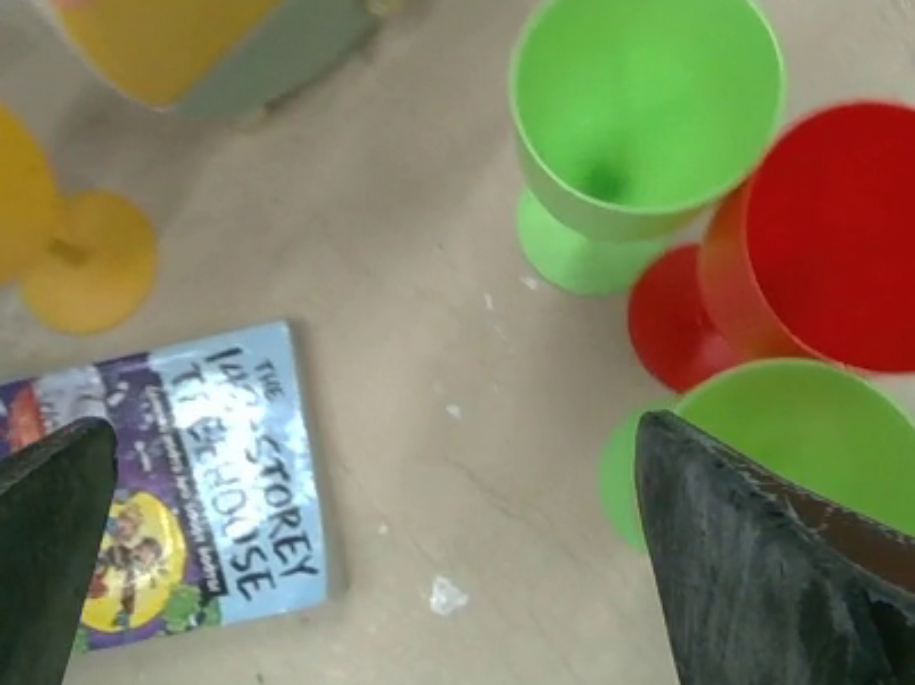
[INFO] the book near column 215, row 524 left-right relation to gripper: Left
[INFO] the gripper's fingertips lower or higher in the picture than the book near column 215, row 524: Higher
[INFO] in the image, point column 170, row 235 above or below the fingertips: Above
